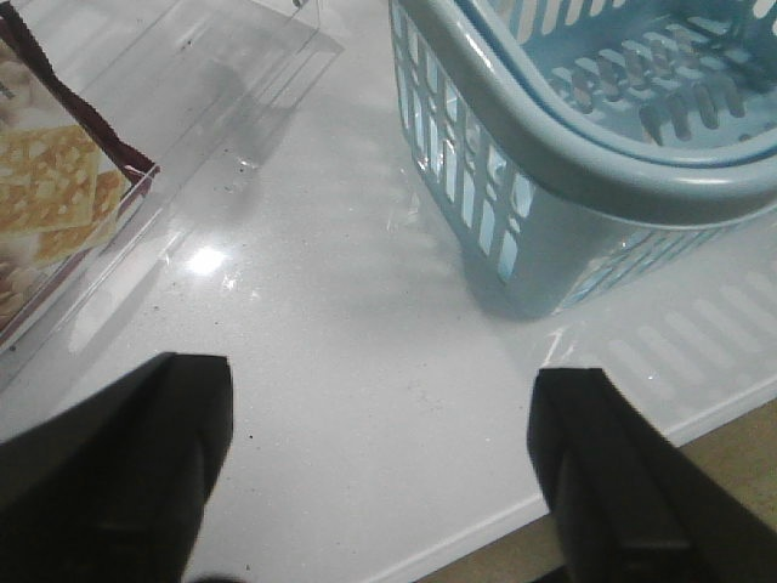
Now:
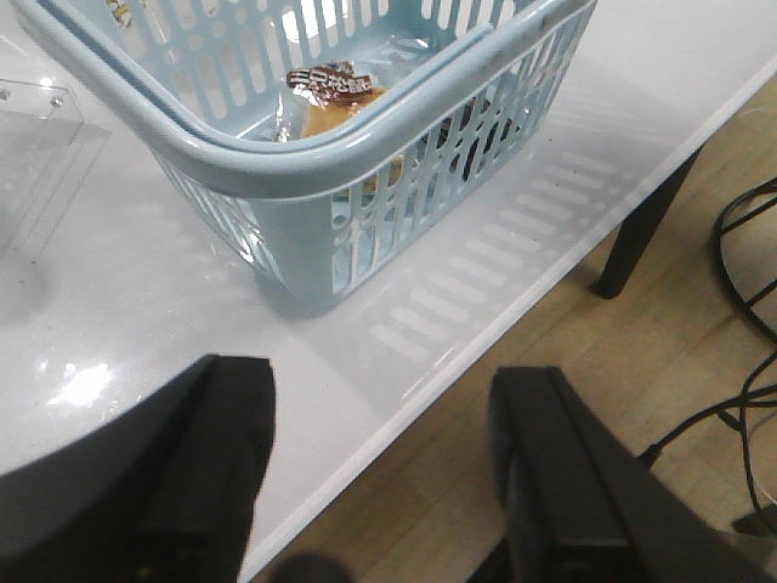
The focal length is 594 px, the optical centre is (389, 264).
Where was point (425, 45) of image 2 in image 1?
[723, 31]
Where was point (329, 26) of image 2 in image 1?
out of view
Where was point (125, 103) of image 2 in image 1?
[453, 43]
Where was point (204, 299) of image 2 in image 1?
[403, 263]
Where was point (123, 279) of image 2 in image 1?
[324, 216]
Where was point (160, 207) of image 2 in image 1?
[378, 145]
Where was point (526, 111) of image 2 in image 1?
out of view
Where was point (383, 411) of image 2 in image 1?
hidden
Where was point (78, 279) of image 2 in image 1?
[280, 202]
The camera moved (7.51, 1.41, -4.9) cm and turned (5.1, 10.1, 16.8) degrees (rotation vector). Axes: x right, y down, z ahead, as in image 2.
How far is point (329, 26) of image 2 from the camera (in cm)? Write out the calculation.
In image 1: out of view, so can't triangulate
Estimated depth ≈ 47.8 cm
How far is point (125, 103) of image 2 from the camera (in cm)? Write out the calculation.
In image 1: (453, 43)
Lens distortion: small
Corrected for the turn = (453, 43) rotated by (-5.1, -10.1, -16.8) degrees = (292, 106)
Parallax in x = 292 - 125 = 167 px
Pixels from centre = 292 - 389 = -97 px
Depth = (focal length * move right - pixels from centre * move ahead) / parallax = (594 * 7.51 - (-97) * (-4.9)) / 167 = (4460.94 - 475.3) / 167 = 3985.64 / 167 = 23.9 cm
